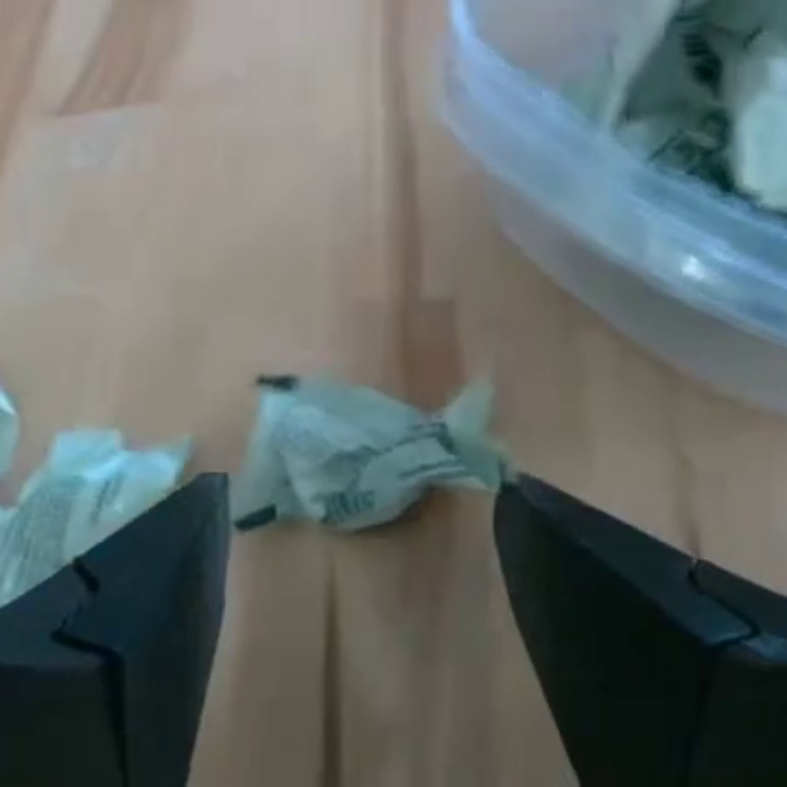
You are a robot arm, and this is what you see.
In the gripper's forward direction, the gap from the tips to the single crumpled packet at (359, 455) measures 0.2 inches.
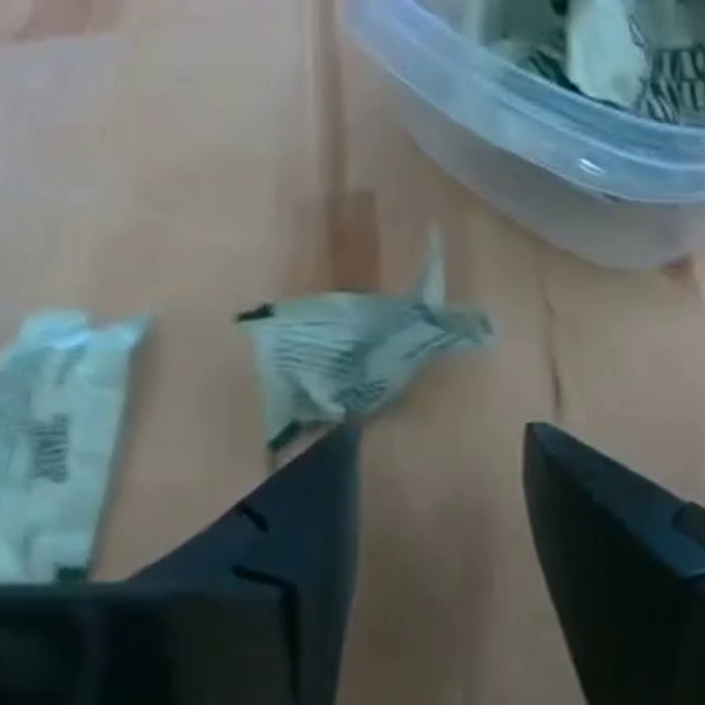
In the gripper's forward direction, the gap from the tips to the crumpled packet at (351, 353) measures 0.6 inches.
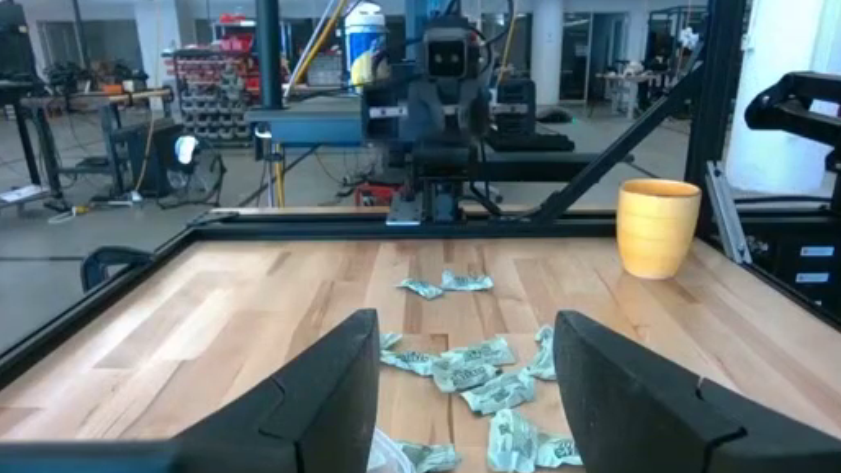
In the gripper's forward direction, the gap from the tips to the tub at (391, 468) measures 5.0 inches.
